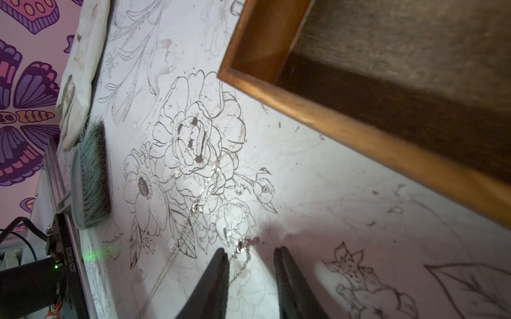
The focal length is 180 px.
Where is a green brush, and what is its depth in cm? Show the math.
Position in the image: (87, 198)
Edges: (79, 143), (85, 228)
Span in pixels = √((85 − 79)² + (228 − 143)²) = 85 px
True span ≈ 11.9 cm
Distance from the camera = focal length × true span / span in pixels = 180 × 11.9 / 85 = 25.2 cm
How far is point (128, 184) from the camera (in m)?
0.201
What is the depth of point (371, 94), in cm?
7.7
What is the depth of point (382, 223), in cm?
7.6
